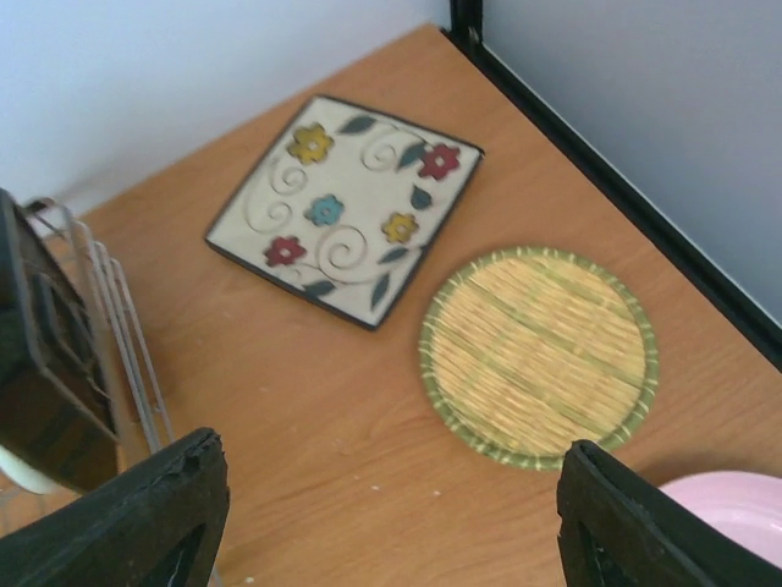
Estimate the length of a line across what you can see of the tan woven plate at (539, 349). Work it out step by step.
Real size: about 17.9 cm
Edge pixels: (429, 396), (645, 316)
Apparent size = sqrt((645 - 429)^2 + (396 - 316)^2) = 230 px
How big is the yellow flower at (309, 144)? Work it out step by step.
Real size: about 4.2 cm
Edge pixels: (297, 157), (324, 130)
Apparent size = sqrt((324 - 297)^2 + (157 - 130)^2) = 38 px
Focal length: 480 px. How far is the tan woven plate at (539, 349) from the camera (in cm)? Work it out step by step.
Distance from the camera = focal length * real size / apparent size = 480 * 17.9 / 230 = 37.4 cm
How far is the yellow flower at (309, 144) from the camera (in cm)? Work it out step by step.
Distance from the camera = focal length * real size / apparent size = 480 * 4.2 / 38 = 53.1 cm
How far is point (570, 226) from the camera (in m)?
0.433
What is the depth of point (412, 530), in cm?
35.4
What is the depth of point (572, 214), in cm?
43.7
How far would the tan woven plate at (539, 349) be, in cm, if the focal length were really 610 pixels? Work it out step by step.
Distance from the camera = focal length * real size / apparent size = 610 * 17.9 / 230 = 47.5 cm
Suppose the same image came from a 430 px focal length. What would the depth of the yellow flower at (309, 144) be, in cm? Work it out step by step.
Distance from the camera = focal length * real size / apparent size = 430 * 4.2 / 38 = 47.5 cm
